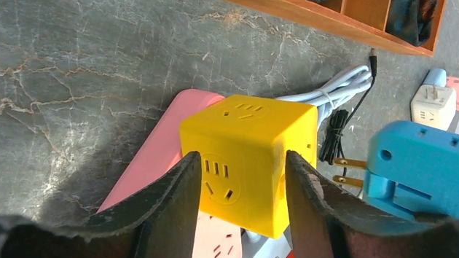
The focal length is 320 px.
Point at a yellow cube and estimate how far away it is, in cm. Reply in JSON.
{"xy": [242, 133], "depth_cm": 15.5}
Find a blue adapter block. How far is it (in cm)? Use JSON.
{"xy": [437, 172], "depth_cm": 13.1}
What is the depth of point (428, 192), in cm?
13.7
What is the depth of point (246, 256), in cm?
27.7
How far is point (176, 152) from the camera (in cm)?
17.8
